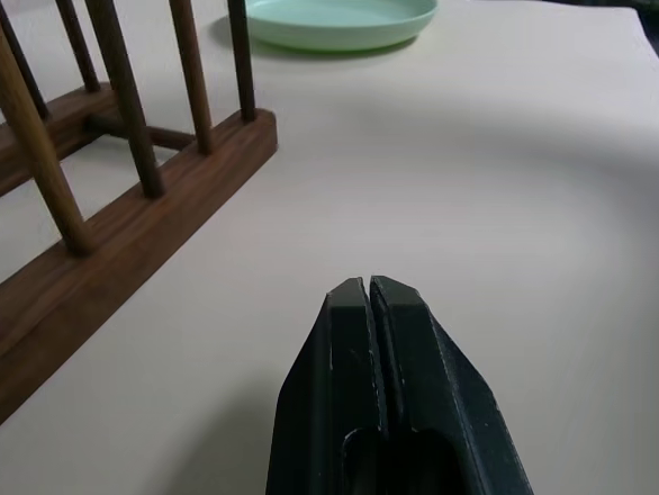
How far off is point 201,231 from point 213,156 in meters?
0.035

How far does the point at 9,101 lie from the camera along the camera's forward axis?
4.27 inches

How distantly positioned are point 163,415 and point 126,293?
0.168 feet

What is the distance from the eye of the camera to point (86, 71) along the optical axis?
243 mm

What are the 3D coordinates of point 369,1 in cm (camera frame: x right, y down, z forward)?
(4.2, -25.9, 46.5)

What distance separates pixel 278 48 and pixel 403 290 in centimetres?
33.0

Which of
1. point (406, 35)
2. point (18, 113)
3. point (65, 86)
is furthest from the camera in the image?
point (406, 35)

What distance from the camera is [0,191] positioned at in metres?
0.200

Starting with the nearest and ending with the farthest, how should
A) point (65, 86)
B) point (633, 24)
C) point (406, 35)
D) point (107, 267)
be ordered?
point (107, 267) < point (65, 86) < point (406, 35) < point (633, 24)

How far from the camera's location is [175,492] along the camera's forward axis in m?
0.102

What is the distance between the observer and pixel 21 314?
0.122m

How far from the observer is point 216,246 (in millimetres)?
174

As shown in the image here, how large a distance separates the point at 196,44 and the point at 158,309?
0.332 ft

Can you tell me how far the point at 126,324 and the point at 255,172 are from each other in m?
0.102

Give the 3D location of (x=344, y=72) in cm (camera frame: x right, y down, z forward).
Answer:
(1.1, -12.9, 32.7)

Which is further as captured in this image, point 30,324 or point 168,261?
point 168,261

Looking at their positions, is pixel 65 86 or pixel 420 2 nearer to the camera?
pixel 65 86

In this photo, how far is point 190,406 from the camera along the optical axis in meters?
0.119

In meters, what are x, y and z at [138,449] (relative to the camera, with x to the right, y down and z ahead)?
(-0.048, 0.051, 0.110)

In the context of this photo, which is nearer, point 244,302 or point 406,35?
point 244,302

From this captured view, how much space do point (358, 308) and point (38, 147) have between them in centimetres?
9.9

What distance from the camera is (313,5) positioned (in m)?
0.455

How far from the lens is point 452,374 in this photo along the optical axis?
67mm
